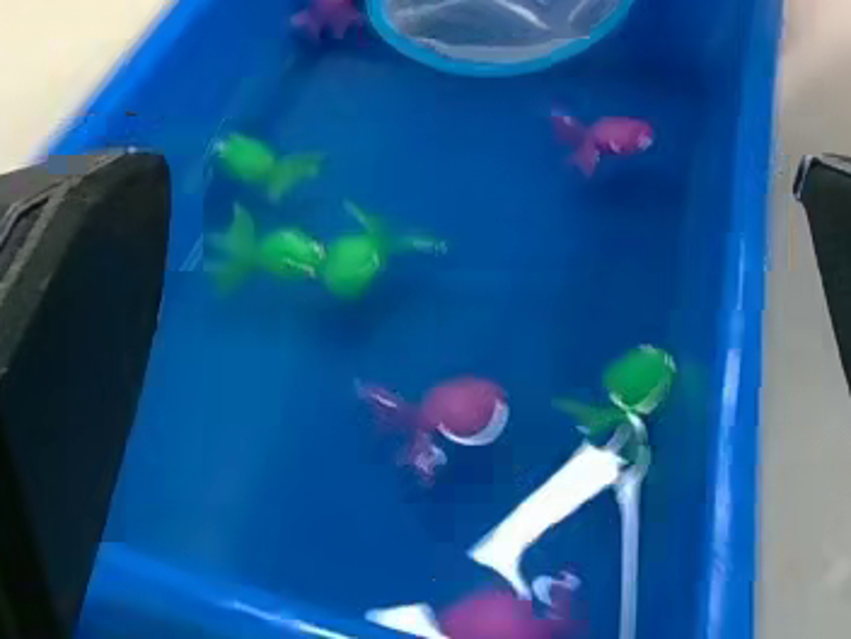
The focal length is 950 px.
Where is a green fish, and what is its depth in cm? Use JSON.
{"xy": [250, 160], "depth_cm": 32.2}
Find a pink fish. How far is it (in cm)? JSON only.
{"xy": [615, 134], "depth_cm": 32.1}
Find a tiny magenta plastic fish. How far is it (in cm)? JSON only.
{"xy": [330, 15], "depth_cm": 37.7}
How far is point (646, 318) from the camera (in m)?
0.282
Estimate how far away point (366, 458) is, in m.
0.254
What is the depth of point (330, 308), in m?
0.287
